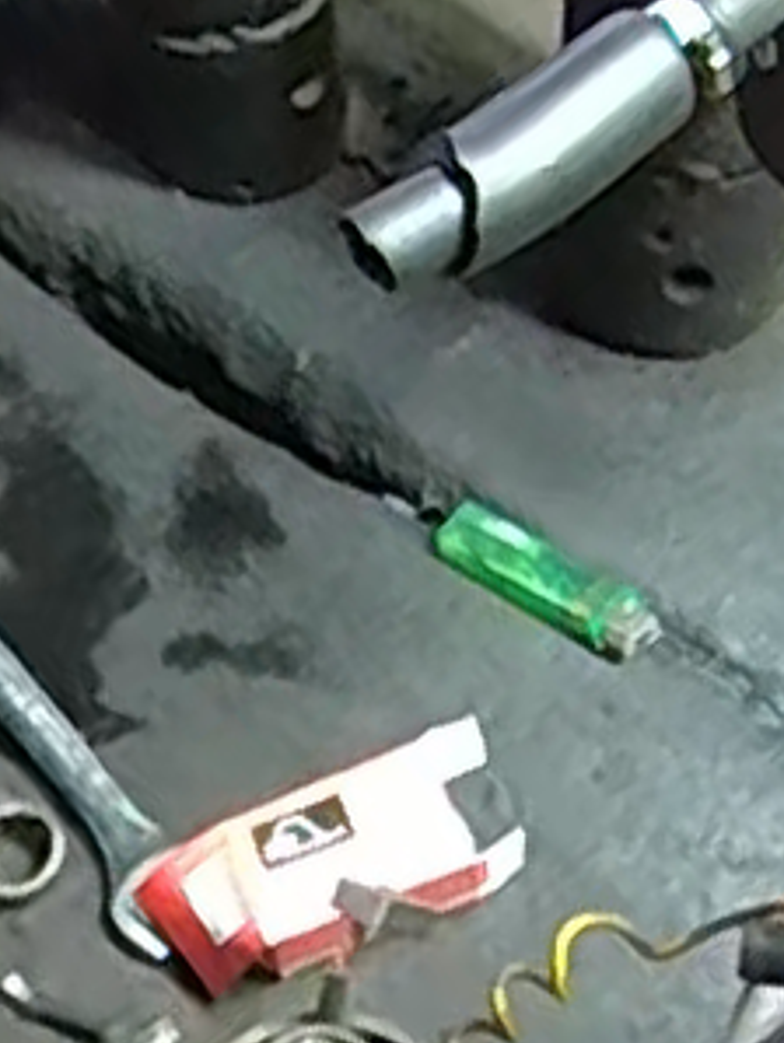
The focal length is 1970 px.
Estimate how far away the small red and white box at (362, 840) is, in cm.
56.3
